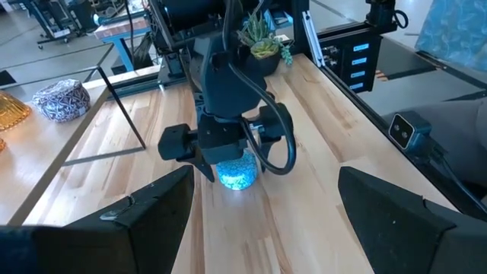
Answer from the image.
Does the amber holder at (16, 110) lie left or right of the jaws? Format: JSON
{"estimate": "left"}
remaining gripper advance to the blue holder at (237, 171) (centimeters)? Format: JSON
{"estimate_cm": 22.9}
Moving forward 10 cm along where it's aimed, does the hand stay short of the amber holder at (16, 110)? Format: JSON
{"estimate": true}
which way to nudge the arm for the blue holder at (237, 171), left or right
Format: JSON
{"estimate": "left"}
